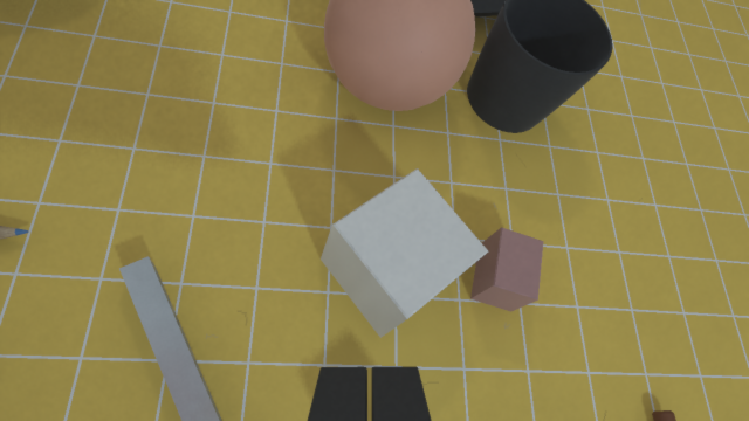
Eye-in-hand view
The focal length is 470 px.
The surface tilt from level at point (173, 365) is 0 degrees.
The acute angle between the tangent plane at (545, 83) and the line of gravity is 3 degrees.
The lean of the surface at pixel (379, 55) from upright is 27 degrees.
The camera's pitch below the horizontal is 63 degrees.
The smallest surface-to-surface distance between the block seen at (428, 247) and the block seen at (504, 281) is 11 mm.
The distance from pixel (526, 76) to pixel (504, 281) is 96 mm.
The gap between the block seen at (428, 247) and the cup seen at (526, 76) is 76 mm.
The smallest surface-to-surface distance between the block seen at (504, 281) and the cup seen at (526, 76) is 69 mm.
